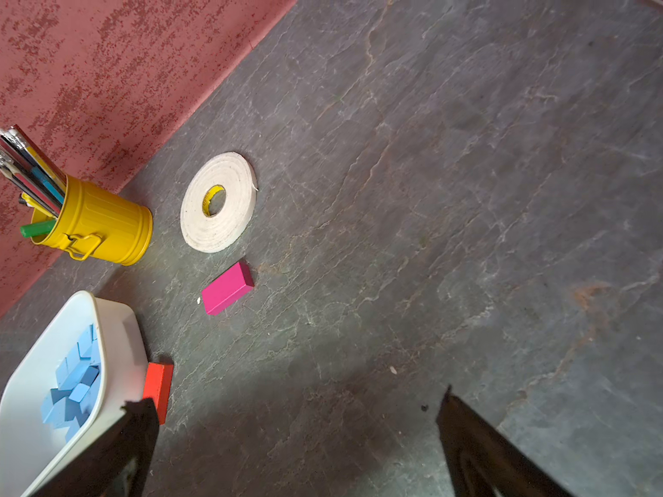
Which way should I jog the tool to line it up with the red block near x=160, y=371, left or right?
Left.
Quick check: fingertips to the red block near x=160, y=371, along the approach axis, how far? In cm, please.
17.8 cm.
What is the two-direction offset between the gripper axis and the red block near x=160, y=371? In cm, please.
15.7 cm to the left and 17.6 cm down.
